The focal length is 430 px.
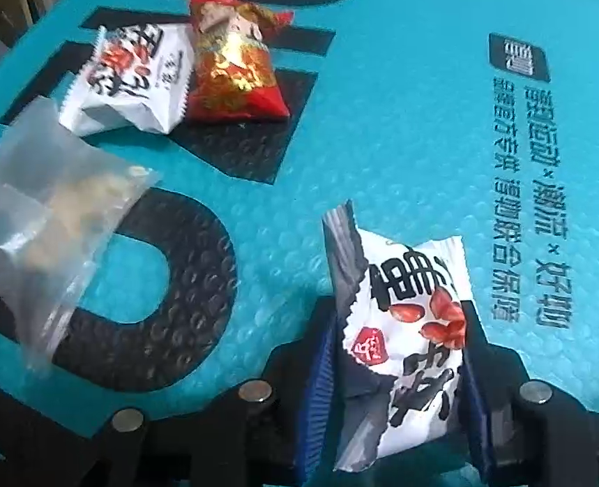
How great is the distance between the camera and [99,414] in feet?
0.419

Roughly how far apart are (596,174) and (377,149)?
4.31 inches

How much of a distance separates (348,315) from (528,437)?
5.1 cm

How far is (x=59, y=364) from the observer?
135mm

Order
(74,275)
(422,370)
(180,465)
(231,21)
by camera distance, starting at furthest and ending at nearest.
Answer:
1. (231,21)
2. (74,275)
3. (422,370)
4. (180,465)

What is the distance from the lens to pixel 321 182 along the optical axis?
16.9cm

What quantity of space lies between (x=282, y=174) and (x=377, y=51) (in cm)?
9.5

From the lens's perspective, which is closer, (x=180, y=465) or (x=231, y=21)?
(x=180, y=465)

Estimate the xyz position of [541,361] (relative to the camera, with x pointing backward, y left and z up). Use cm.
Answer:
(-13.0, -8.3, -4.4)

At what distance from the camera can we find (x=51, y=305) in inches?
5.37

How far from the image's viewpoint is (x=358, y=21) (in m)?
0.223

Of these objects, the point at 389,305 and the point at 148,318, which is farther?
the point at 148,318

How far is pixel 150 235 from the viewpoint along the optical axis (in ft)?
0.525

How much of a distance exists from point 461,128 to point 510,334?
0.098 meters

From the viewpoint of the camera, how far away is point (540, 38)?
22.1 cm

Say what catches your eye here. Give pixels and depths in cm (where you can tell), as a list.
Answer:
- white snack packet (414, 343): 9.9 cm
- red packet (233, 71): 16.7 cm
- clear bag (38, 211)

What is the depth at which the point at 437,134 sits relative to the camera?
181mm

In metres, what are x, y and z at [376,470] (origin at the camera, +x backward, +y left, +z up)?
(-0.118, -0.020, -0.071)
